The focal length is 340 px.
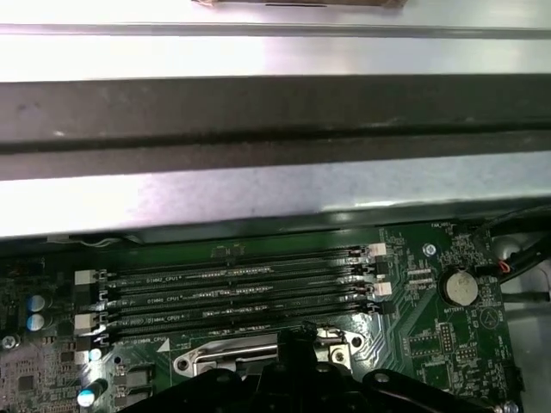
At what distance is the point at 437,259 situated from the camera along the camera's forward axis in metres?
0.21

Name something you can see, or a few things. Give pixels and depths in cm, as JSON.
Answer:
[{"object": "case wall", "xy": [257, 189], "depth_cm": 4.3}]

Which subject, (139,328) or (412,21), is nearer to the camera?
(139,328)

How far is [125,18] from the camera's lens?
21.8cm

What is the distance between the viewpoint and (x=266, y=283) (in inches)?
7.40

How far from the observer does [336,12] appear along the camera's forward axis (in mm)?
244

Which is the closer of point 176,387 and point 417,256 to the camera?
point 176,387

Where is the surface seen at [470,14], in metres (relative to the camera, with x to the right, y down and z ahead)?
(0.148, -0.149, 0.255)

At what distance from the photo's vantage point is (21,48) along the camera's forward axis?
0.672ft

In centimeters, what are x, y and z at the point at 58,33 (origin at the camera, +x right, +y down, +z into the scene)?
(-13.5, -11.1, 21.1)

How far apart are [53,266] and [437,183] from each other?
193 mm

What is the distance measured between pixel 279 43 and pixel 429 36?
4.45 inches

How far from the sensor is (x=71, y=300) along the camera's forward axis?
0.576 feet

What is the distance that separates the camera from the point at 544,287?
22.9cm

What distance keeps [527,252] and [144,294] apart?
0.24m

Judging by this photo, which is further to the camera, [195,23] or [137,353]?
[195,23]

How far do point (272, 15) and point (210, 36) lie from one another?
0.154 feet

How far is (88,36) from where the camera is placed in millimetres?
213
